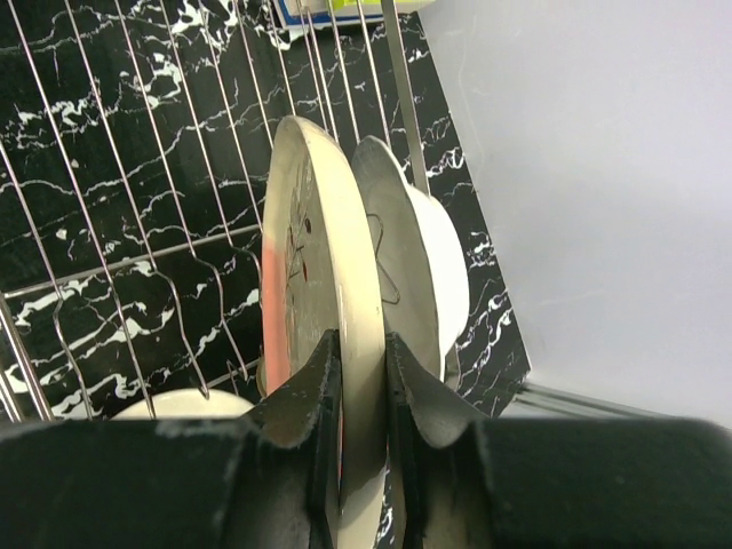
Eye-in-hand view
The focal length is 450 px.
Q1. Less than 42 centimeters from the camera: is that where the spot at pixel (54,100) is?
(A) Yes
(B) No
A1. (A)

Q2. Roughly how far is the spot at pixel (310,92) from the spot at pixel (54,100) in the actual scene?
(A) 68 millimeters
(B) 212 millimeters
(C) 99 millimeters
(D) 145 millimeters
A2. (B)

